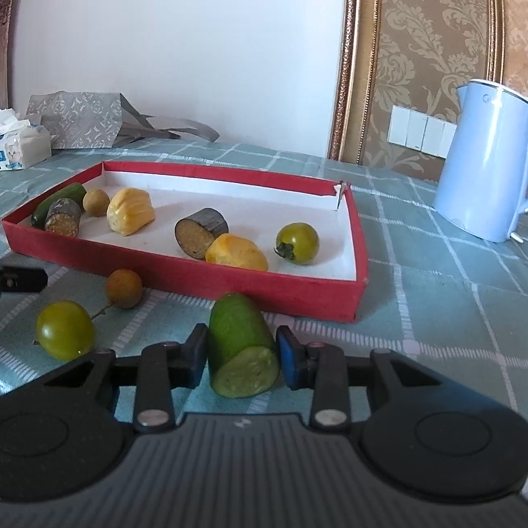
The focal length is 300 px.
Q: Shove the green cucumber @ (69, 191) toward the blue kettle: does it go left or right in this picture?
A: right
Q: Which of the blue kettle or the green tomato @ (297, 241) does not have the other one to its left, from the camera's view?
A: the green tomato
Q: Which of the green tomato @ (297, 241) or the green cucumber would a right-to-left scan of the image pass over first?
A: the green tomato
